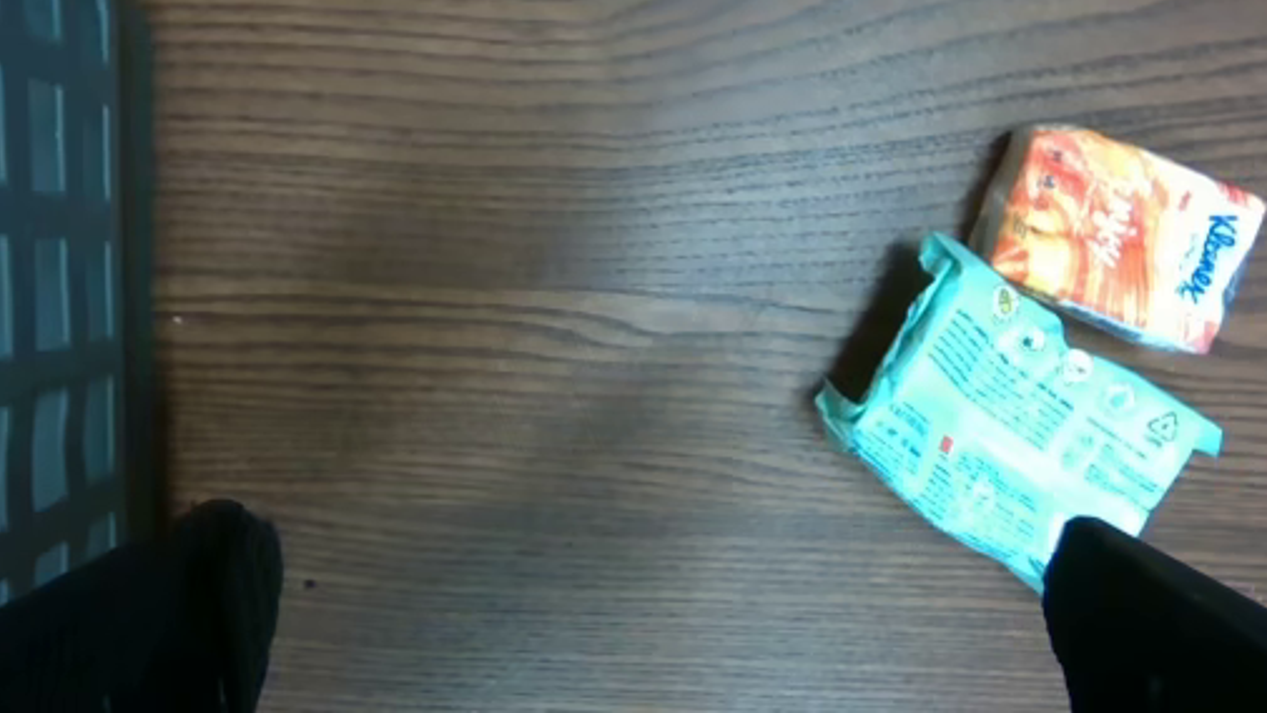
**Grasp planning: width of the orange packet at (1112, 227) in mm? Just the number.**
56

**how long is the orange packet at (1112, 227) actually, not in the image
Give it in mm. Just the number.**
80

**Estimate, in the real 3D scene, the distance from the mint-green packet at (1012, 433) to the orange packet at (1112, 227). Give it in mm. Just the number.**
70

